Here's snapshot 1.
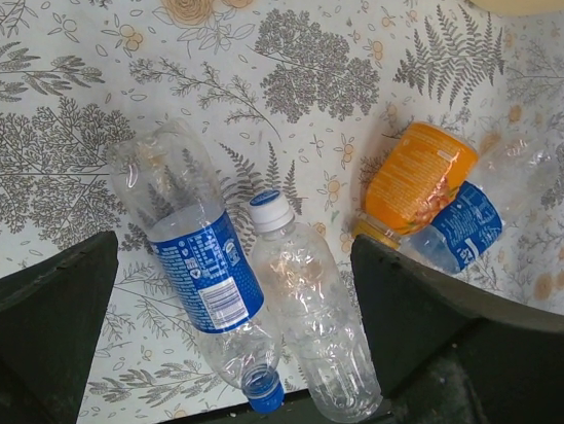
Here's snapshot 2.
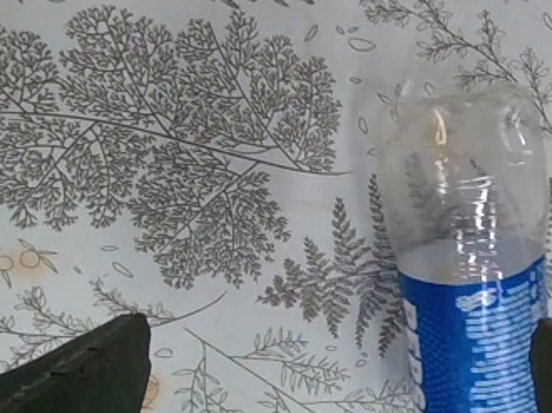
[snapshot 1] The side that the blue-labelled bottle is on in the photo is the left.
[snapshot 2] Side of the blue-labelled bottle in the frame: right.
